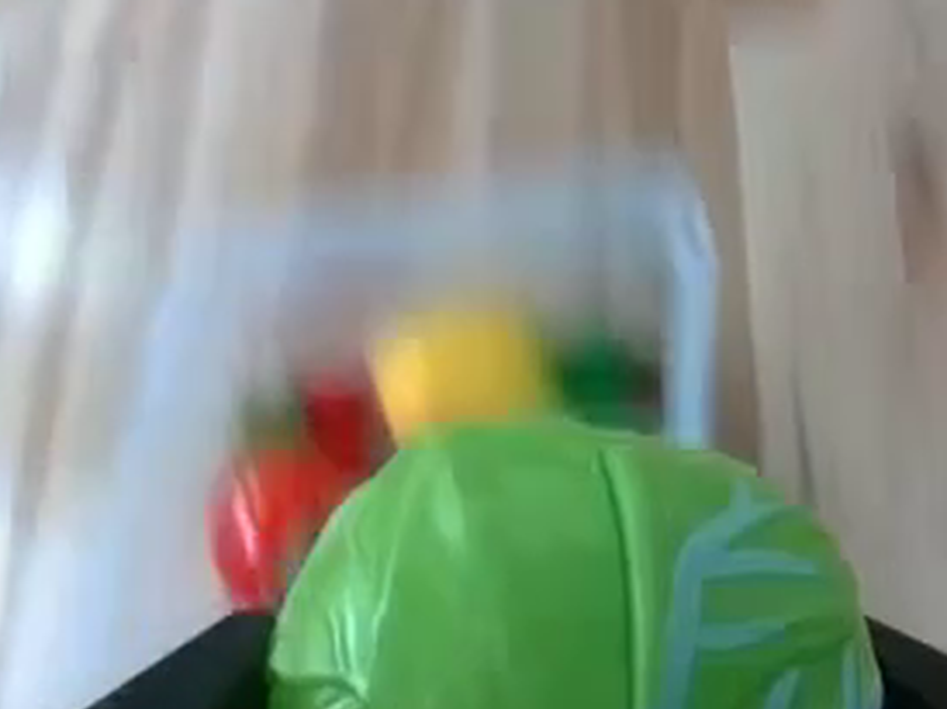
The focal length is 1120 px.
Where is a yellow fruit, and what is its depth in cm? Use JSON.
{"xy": [464, 364], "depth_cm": 30.4}
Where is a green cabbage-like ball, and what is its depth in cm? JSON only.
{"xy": [578, 689], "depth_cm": 7.9}
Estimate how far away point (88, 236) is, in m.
0.481
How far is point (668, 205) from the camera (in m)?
0.365
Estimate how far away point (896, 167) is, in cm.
33.7
